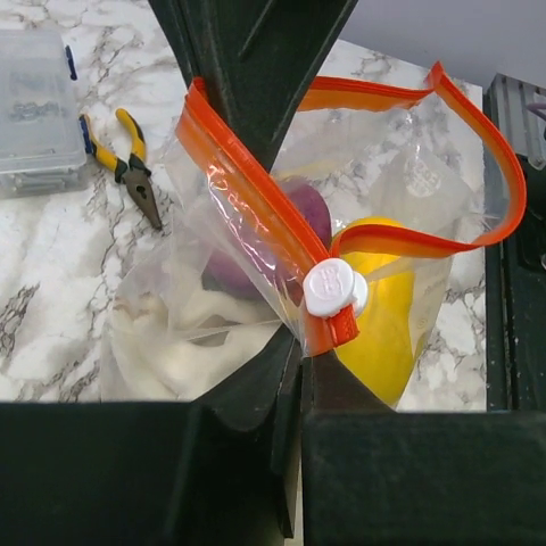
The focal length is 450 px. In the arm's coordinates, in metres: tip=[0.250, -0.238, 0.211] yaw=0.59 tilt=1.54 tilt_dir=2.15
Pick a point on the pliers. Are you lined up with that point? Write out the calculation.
Pliers: pixel (132, 173)
Where the gripper would land if lowered vertically: (302, 334)
Offset right in the image ≈ -0.145 m
Offset up in the image ≈ 0.258 m
Image right, in the arm's axes = (cos(yaw), sin(yaw)) = (cos(0.59), sin(0.59)) = (0.831, 0.556)
Image up, in the arm's axes = (-sin(yaw), cos(yaw)) = (-0.556, 0.831)
Move = offset right × image right + offset up × image up = -0.145 × (0.831, 0.556) + 0.258 × (-0.556, 0.831) = (-0.264, 0.134) m
Target = tip + move = (0.250, -0.238) + (-0.264, 0.134) = (-0.014, -0.104) m
Length of the move = √((-0.264)² + 0.134²) = 0.296 m
Lined up (within 0.02 m)? 0.296 ≥ 0.02, so no
